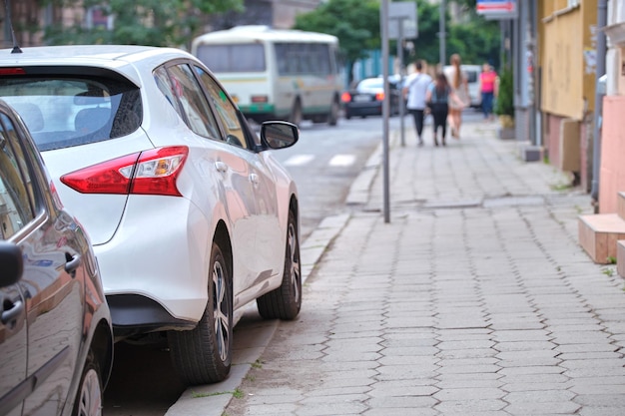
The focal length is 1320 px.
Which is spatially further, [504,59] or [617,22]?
[504,59]

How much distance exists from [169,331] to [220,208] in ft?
1.96

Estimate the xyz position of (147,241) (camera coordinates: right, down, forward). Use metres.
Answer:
(-0.66, 0.14, 5.28)

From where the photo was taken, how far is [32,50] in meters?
5.96

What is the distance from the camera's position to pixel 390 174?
19812 mm

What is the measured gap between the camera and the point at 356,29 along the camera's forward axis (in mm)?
70938

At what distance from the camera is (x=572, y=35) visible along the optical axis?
1698 centimetres

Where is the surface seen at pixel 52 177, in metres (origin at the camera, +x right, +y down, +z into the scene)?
(-1.04, -0.12, 5.26)

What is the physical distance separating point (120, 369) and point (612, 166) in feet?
18.2

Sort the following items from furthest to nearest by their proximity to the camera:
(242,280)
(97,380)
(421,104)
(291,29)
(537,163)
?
1. (291,29)
2. (421,104)
3. (537,163)
4. (242,280)
5. (97,380)

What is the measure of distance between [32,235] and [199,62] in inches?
124

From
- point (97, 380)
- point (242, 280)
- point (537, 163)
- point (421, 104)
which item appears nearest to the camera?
point (97, 380)

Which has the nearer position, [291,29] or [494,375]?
[494,375]

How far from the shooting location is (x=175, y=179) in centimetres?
541

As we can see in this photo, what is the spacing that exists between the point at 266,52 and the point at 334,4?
3453 cm

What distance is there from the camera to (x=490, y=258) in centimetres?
1027

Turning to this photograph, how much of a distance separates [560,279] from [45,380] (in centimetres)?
578

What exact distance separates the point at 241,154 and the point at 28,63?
1513mm

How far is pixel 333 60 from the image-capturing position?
141 ft

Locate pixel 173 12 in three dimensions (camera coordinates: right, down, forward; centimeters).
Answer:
(-378, -532, 3591)

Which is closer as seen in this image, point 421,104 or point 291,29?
point 421,104

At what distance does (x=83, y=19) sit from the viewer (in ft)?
129

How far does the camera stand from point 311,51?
4122 centimetres
